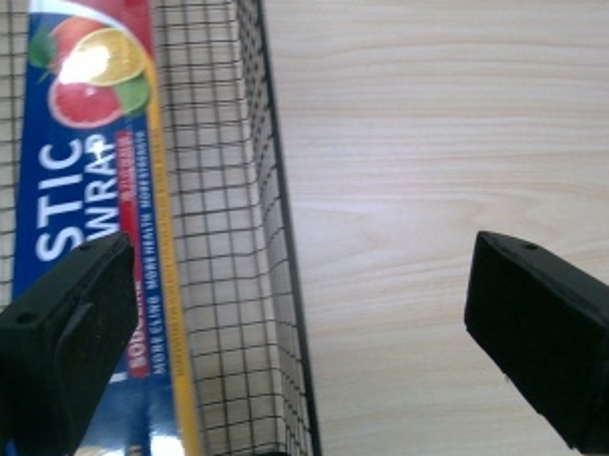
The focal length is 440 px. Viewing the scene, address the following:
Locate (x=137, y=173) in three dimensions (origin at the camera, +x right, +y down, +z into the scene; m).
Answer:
(-0.058, -0.019, 0.146)

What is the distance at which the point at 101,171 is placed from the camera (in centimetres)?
14.4

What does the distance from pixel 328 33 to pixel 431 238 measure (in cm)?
14.5

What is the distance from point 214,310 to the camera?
241mm

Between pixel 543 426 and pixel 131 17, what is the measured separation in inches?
12.05

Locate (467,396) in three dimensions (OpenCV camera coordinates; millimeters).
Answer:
(93, 98, 261)

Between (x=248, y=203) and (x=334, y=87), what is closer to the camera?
(x=248, y=203)

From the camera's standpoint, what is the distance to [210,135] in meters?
0.255

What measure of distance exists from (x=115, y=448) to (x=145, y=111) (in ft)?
0.370

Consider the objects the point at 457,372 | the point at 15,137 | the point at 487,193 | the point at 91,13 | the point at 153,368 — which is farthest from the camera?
the point at 487,193

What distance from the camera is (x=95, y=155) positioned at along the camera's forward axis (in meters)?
0.146

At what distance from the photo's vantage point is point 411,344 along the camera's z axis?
0.260 metres

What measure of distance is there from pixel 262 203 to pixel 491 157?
153 millimetres

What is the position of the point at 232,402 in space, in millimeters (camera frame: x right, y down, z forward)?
(-40, 96, 236)

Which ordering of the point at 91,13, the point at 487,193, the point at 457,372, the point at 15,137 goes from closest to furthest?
the point at 91,13 < the point at 15,137 < the point at 457,372 < the point at 487,193

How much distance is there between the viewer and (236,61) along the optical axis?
266mm

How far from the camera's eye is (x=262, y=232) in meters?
0.253

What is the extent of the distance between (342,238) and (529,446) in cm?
16.1

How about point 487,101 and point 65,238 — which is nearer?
point 65,238

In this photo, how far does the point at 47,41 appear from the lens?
0.158 m

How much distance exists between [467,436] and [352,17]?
10.49 inches

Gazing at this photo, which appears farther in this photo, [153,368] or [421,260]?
[421,260]

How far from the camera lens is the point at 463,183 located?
28.4cm
